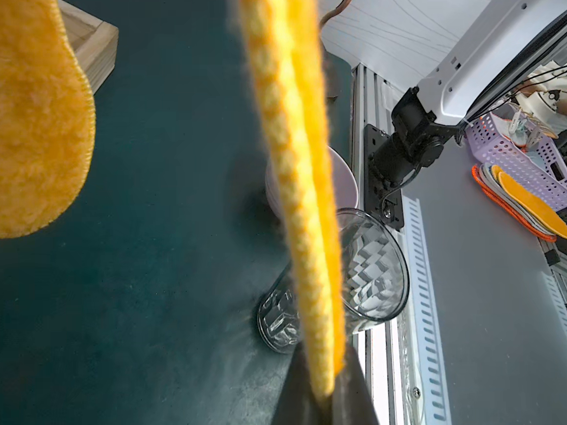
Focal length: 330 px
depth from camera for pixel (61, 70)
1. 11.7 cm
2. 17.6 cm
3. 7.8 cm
1. 11.7 cm
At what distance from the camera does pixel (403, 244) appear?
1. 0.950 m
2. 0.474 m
2. 0.474 m
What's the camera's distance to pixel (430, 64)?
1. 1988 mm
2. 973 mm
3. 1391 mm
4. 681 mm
4. 681 mm
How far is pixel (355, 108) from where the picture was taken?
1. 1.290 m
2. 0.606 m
2. 0.606 m
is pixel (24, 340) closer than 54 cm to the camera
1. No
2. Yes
2. Yes
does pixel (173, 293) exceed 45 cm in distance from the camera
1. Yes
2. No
2. No
